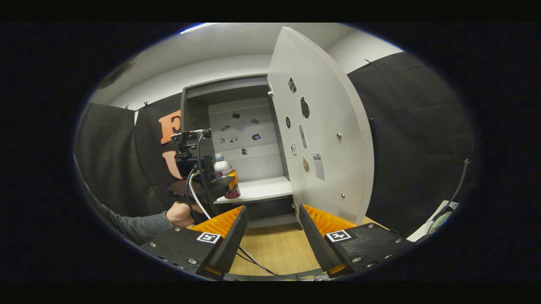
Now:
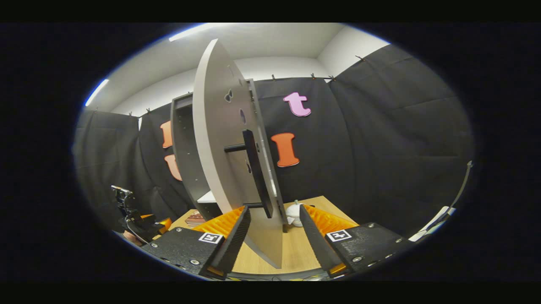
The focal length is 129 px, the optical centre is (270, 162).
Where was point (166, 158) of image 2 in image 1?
[164, 154]
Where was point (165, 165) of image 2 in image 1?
[163, 162]
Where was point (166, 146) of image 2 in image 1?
[164, 142]
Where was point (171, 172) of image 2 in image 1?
[169, 170]
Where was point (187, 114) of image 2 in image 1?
[197, 105]
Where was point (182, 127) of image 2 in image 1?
[192, 119]
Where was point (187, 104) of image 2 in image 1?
[200, 94]
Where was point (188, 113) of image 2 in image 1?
[198, 104]
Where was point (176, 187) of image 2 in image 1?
[174, 186]
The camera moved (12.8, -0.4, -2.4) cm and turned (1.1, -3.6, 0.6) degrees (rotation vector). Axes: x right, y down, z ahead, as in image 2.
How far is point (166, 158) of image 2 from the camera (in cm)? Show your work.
In image 1: (164, 154)
Lens distortion: too large to triangulate
Depth ≈ 81.7 cm
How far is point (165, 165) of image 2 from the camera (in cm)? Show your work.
In image 1: (163, 162)
Lens distortion: too large to triangulate
Depth ≈ 80.7 cm
